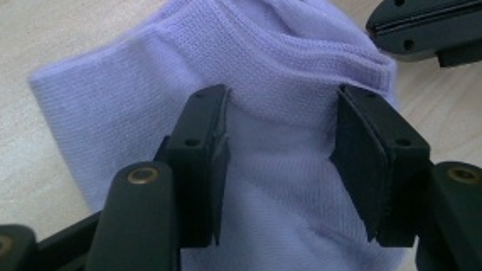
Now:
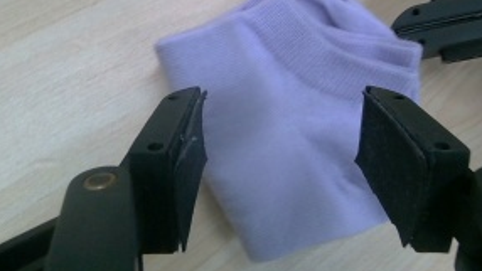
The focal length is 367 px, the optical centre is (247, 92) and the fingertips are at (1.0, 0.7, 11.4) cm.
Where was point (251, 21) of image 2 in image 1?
[170, 36]
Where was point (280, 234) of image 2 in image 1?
out of view
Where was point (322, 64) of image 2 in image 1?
[270, 88]
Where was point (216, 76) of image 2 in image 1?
[123, 119]
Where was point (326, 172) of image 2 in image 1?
[285, 224]
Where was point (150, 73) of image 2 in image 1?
[39, 115]
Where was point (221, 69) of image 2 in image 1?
[130, 109]
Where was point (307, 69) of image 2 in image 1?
[250, 96]
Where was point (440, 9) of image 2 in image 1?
out of view
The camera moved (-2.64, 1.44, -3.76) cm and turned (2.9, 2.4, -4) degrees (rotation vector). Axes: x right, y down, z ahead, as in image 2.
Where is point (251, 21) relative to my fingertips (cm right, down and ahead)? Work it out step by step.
In image 1: (170, 36)
Lens distortion: small
With the camera's turn undone = (170, 36) rotated by (-2.9, -2.4, 4) degrees = (158, 49)
Parallax in x = 158 - 251 = -93 px
Pixels from centre = 158 - 247 = -89 px
Depth = (focal length * move right - pixels from centre * move ahead) / parallax = (367 * (-2.64) - (-89) * (-3.76)) / (-93) = (-968.88 - 334.64) / (-93) = -1303.52 / (-93) = 14.0 cm
Right of the camera = (x - centre x) * depth / focal length = (251 - 247) * 14.0 / 367 = 0.2 cm
Down from the camera = (y - centre y) * depth / focal length = (21 - 92) * 14.0 / 367 = -2.7 cm
From the fingertips = (right, down, depth) - fingertips = (0.2, -2.7, 14.0) - (1.0, 0.7, 11.4) = (-0.8, -3.4, 2.6) cm
Would closing now pinch that exact spot? no
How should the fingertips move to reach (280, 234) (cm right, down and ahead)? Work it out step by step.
In image 1: out of view, so can't triangulate
Estimated depth: about 12.6 cm
Right of the camera = (x - centre x) * depth / focal length = (280 - 247) * 12.6 / 367 = 1.1 cm
Down from the camera = (y - centre y) * depth / focal length = (234 - 92) * 12.6 / 367 = 4.9 cm
From the fingertips = (right, down, depth) - fingertips = (1.1, 4.9, 12.6) - (1.0, 0.7, 11.4) = (0.1, 4.2, 1.2) cm
Would closing now pinch that exact spot? no
